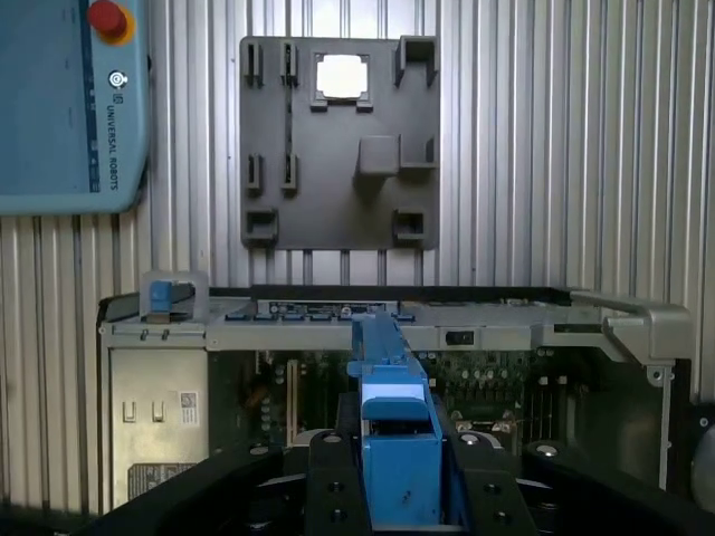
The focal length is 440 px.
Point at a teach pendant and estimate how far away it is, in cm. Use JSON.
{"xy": [55, 112], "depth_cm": 41.2}
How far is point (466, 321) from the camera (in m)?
0.325
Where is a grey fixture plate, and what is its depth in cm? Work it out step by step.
Pixel: (335, 207)
Endpoints: (340, 38), (340, 249)
Size in pixels = 249 - 38 = 211 px
Physical size ≈ 21.6 cm
Depth = focal length · physical size / size in pixels = 440 · 21.6 / 211 = 45.0 cm
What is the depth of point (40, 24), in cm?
40.7
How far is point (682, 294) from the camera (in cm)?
48.0
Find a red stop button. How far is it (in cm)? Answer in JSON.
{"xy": [107, 17], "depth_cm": 38.6}
